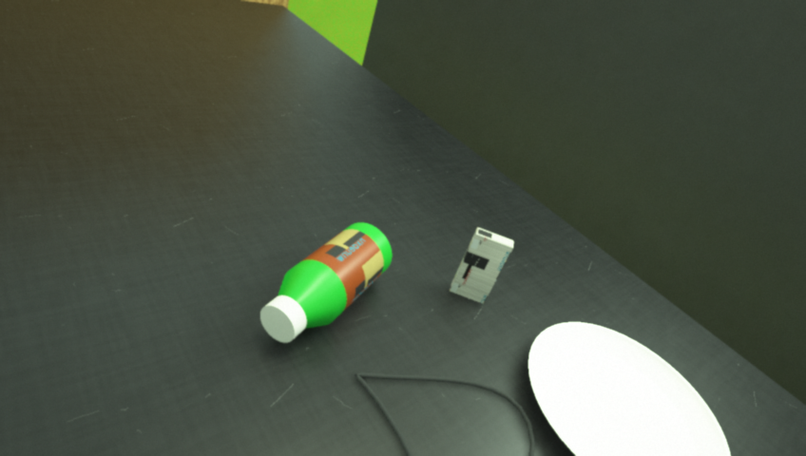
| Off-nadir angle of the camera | 56 degrees |
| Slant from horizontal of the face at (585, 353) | 0 degrees |
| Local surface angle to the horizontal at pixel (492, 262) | 90 degrees |
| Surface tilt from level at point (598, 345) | 29 degrees |
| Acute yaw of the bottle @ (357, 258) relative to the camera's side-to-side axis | 62 degrees |
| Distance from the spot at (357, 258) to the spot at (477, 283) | 12.4 cm |
